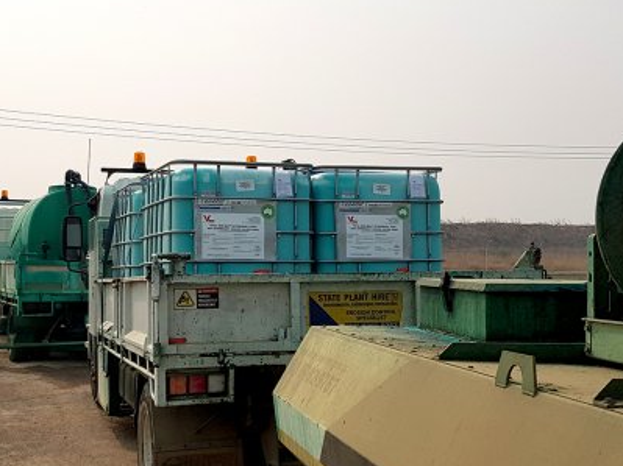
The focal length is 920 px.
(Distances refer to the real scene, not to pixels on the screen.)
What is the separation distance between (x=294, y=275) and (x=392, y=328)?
2.35 metres

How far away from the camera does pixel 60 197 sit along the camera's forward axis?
53.4 feet

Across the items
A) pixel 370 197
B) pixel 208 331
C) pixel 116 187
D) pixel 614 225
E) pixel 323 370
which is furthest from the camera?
pixel 116 187

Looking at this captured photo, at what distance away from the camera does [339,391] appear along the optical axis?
12.4 feet

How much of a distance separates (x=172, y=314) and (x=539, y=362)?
377cm

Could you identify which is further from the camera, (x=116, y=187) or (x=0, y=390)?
(x=0, y=390)

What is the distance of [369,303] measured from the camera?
733 cm

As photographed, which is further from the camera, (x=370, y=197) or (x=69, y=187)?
(x=69, y=187)

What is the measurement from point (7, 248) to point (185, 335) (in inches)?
561

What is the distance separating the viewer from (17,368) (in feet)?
50.8

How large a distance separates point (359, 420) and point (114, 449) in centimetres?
650

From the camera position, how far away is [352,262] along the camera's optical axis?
7.95 meters

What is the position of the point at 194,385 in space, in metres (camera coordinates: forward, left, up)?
(6.63, 0.85, -1.11)

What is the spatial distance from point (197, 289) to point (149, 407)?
101 cm

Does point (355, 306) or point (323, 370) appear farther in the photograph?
point (355, 306)

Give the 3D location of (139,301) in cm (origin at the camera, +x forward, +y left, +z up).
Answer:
(729, 137, -55)

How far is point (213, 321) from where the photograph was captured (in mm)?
6755

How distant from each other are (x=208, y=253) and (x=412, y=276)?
1.66 metres

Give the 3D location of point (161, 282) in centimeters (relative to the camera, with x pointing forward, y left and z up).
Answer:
(657, 108, -36)

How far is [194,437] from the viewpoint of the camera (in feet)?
22.1

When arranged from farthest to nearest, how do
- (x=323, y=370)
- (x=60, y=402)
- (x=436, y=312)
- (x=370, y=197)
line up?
(x=60, y=402)
(x=370, y=197)
(x=436, y=312)
(x=323, y=370)

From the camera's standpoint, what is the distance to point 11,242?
17.7 metres

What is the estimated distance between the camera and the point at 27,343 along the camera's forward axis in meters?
15.5
